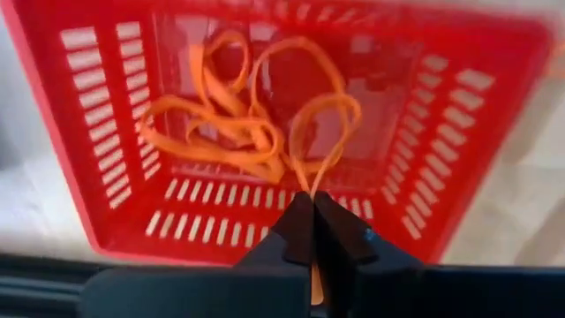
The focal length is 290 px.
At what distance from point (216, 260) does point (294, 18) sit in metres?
0.113

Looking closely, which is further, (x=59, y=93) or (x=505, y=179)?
(x=505, y=179)

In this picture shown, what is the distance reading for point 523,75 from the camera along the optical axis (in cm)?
8.2

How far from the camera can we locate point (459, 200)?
10.7 cm

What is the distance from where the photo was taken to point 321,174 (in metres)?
0.155

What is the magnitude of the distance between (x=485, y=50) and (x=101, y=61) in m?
0.137

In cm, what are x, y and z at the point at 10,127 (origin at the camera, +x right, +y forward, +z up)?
(-15.9, 16.4, 2.0)

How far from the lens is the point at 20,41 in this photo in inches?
3.25

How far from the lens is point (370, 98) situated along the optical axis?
0.142 meters

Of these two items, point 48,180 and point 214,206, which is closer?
point 214,206

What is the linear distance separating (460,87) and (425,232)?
62 mm

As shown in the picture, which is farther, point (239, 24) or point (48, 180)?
point (48, 180)

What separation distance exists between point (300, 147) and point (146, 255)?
0.091 meters

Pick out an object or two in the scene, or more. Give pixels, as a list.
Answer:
- orange rubber band (326, 132)

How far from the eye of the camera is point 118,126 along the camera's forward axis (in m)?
0.125

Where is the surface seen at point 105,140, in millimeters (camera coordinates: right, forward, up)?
(-75, 119, 9)

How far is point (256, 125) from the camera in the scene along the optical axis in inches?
5.53

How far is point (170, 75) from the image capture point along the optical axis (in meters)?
0.141
